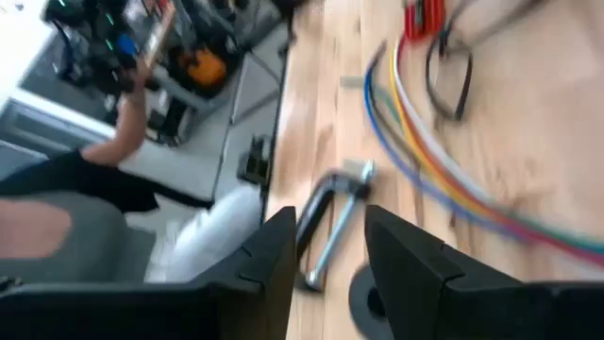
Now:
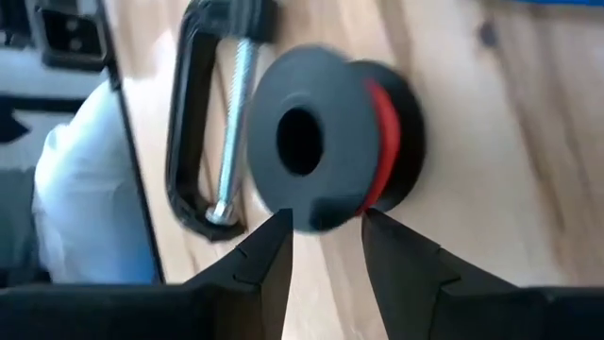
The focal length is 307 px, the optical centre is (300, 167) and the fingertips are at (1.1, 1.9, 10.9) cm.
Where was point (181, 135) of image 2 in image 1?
[302, 231]
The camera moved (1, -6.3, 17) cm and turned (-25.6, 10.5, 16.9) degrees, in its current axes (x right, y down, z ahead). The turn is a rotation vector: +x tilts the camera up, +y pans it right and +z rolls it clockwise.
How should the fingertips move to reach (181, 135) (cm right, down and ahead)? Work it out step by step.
Match in image 1: (302, 231)
Lens distortion: small
With the camera's turn undone = (302, 231) rotated by (25.6, -10.5, -16.9) degrees = (243, 98)
Shift in x = 243 - 181 = 62 px
Pixels from centre = 243 - 300 = -57 px
Depth = (focal length * move right - pixels from centre * move ahead) / shift = (307 * 1 - (-57) * 17) / 62 = (307 - (-969)) / 62 = 1276 / 62 = 20.6 cm
Right of the camera = (x - centre x) * depth / focal length = (181 - 300) * 20.6 / 307 = -8.0 cm
Down from the camera = (y - centre y) * depth / focal length = (135 - 167) * 20.6 / 307 = -2.1 cm
From the fingertips = (right, down, depth) - fingertips = (-8.0, -2.1, 20.6) - (1.1, 1.9, 10.9) = (-9.1, -4.0, 9.7) cm
Between the fingers? no
